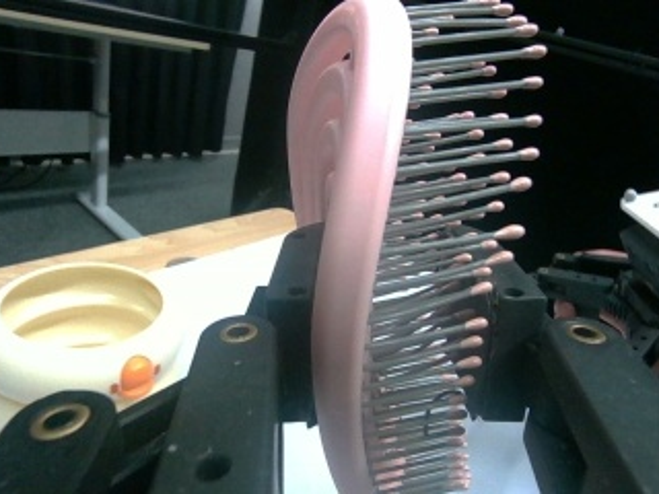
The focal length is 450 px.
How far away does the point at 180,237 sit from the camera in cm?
57.1

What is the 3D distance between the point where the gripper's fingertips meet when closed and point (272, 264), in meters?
0.423

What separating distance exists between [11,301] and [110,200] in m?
1.805

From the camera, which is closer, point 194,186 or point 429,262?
point 429,262

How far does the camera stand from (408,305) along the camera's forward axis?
8.2 cm

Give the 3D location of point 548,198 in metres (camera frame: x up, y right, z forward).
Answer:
(0.111, 0.502, 1.005)

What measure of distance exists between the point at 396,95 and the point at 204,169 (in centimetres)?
247.5

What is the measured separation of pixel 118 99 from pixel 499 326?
2.297m

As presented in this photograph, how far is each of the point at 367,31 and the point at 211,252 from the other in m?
0.510

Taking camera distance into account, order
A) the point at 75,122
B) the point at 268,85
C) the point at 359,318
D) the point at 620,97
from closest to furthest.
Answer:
the point at 359,318, the point at 620,97, the point at 268,85, the point at 75,122

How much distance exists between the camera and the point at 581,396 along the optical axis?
0.058 metres

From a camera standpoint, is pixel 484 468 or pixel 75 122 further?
pixel 75 122

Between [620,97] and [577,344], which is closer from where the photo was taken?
[577,344]

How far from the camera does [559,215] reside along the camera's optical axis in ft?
3.277

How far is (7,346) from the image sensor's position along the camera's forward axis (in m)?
0.209

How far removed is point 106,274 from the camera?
0.281 meters

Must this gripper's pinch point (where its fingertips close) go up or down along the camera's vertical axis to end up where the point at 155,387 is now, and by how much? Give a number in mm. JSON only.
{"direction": "down", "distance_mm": 69}

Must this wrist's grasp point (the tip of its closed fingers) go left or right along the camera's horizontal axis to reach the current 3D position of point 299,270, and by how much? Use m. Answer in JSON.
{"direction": "left", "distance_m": 0.019}

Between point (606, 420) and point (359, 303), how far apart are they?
35mm

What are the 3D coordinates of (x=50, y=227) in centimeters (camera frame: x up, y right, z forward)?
(7.0, -100.0, 162.8)

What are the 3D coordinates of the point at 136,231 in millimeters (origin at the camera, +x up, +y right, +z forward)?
(58, -719, 1695)

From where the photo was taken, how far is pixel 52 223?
1648 mm

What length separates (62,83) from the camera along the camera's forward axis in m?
1.685

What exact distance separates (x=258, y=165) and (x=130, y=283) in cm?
131.3

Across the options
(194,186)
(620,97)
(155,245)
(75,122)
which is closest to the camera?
(155,245)

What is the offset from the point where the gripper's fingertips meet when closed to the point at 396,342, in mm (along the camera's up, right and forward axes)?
(-10, -1, -31)

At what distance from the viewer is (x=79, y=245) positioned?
157.0cm
